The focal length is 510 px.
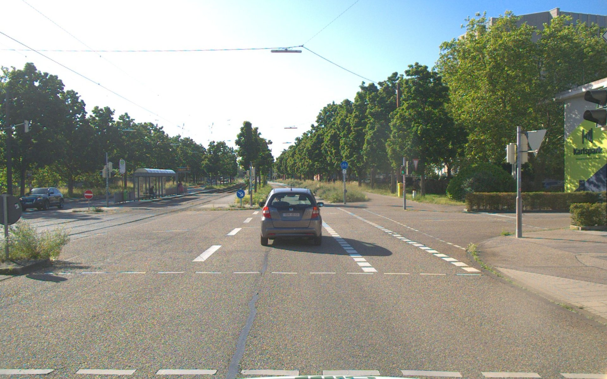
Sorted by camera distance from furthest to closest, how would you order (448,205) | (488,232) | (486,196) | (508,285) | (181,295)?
(448,205) > (486,196) > (488,232) > (508,285) > (181,295)

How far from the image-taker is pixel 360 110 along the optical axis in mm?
65488

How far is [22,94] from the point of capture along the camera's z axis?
185ft

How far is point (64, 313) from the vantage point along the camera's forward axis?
644 centimetres

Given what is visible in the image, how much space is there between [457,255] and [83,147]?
62438 millimetres

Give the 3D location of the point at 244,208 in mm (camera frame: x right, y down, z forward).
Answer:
(-4394, 1428, 34912)

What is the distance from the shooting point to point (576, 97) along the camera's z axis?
3986 cm

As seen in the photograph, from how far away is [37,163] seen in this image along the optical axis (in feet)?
176

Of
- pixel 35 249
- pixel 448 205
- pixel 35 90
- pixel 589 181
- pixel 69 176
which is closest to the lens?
pixel 35 249

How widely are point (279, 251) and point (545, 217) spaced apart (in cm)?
1861

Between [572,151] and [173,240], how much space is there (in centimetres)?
3552

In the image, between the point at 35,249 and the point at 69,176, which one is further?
the point at 69,176

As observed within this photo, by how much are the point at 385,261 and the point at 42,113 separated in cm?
5199

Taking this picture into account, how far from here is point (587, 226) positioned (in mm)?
18562

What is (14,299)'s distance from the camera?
7303 mm

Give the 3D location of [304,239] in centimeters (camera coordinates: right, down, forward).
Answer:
(-10, 130, 1318)

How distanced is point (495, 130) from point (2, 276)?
39205 millimetres

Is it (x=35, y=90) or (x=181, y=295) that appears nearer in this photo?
(x=181, y=295)

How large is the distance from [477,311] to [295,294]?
2.62 metres

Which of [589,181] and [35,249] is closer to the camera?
[35,249]

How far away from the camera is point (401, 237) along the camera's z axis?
16387mm

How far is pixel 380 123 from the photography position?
55297 mm

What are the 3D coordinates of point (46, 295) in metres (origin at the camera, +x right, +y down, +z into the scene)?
(-3.87, 1.54, 7.56)
